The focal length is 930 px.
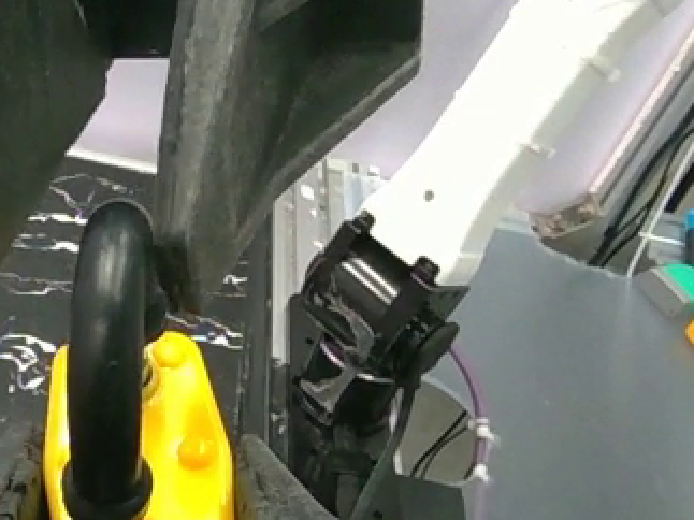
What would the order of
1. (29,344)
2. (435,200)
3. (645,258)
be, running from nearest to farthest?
(435,200), (29,344), (645,258)

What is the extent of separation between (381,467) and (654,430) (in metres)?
0.241

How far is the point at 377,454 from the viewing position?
1.991 ft

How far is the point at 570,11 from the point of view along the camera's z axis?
0.497 metres

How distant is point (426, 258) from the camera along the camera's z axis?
53.0 centimetres

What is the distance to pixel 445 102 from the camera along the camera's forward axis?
2.734ft

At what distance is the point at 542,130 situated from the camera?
512 mm

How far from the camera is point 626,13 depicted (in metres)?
0.488

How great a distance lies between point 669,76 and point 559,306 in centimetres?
19.8

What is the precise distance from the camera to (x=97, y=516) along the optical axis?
107 mm

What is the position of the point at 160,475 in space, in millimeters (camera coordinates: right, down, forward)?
(-24, 28, 119)

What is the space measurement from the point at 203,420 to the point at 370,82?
0.060 meters

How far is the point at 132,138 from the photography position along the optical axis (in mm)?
788

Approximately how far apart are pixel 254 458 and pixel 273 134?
0.143 feet

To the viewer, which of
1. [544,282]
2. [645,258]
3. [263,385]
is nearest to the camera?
[263,385]

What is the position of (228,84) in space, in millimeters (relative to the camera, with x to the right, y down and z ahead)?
(-13, -19, 103)

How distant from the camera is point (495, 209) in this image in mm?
529

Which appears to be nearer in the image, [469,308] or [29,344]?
[29,344]

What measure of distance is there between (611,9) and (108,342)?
1.448 ft

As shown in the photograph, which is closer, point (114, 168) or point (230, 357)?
point (230, 357)

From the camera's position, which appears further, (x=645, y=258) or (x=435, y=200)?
(x=645, y=258)

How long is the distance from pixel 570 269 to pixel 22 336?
1.592 feet

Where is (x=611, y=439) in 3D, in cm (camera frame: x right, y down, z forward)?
(18.6, 13.1, 71.2)
